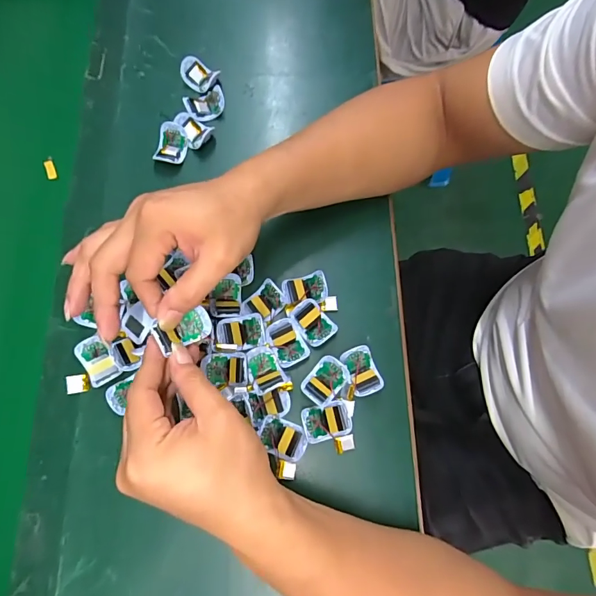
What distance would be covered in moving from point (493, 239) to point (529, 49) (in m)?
0.971

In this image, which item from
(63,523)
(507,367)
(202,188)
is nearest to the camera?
(202,188)

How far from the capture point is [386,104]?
381 mm

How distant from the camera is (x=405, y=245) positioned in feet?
3.910

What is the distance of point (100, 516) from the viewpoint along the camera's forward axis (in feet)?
1.116

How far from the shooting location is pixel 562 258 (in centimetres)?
31.0

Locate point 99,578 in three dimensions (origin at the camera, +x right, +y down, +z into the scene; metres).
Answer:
(-0.159, 0.223, 0.326)

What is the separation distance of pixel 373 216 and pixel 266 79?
8.29 inches

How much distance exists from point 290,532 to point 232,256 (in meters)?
0.185

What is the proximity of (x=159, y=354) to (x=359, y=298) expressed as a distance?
0.198 meters

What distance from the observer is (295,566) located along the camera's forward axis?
25.3 centimetres

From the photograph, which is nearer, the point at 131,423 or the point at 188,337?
the point at 131,423

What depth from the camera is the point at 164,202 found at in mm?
276

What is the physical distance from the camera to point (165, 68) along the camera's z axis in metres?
0.473

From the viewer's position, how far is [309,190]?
0.348 metres

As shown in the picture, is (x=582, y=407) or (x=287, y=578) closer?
(x=287, y=578)

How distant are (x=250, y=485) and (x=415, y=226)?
1.043m

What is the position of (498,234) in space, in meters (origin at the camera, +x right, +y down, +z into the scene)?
(0.581, -0.185, 1.185)

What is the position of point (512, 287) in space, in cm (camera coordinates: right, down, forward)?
(23.4, -1.2, 44.6)

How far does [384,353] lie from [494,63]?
0.260m

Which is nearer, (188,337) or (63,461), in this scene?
(188,337)

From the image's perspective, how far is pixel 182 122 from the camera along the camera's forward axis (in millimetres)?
443

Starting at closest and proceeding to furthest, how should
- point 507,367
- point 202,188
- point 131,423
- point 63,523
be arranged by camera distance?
1. point 131,423
2. point 202,188
3. point 63,523
4. point 507,367
